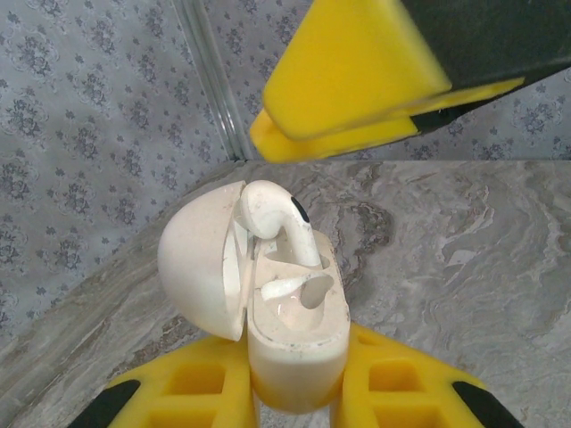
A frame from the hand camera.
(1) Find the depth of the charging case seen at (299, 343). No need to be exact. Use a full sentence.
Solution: The charging case seen at (299, 343) has a depth from the camera of 6 cm.
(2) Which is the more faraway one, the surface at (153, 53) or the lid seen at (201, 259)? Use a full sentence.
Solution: Between the surface at (153, 53) and the lid seen at (201, 259), the more distant from the lens is the surface at (153, 53).
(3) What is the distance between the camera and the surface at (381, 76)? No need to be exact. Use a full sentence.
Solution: From the viewpoint of this photo, the surface at (381, 76) is 7 cm away.
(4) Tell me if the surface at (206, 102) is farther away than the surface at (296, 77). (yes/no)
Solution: Yes.
